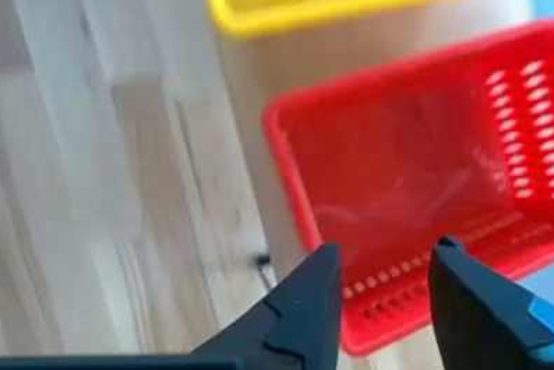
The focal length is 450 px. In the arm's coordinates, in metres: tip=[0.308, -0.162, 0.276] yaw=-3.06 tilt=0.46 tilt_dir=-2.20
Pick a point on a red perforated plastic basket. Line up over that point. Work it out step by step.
Red perforated plastic basket: pixel (433, 182)
Going straight down, the gripper lands at: (308, 223)
Error right in the picture ≈ 0.089 m
Error up in the picture ≈ 0.017 m
Picture right, in the arm's axes = (cos(yaw), sin(yaw)) = (cos(-3.06), sin(-3.06)) = (-0.997, -0.082)
Picture up, in the arm's axes = (-sin(yaw), cos(yaw)) = (0.082, -0.997)
Move = error right × picture right + error up × picture up = 0.089 × (-0.997, -0.082) + 0.017 × (0.082, -0.997) = (-0.087, -0.024) m
Target = tip + move = (0.308, -0.162) + (-0.087, -0.024) = (0.221, -0.186) m
Length of the move = √((-0.087)² + (-0.024)²) = 0.090 m
Lined up before the move (within 0.02 m)? 0.090 ≥ 0.02, so no
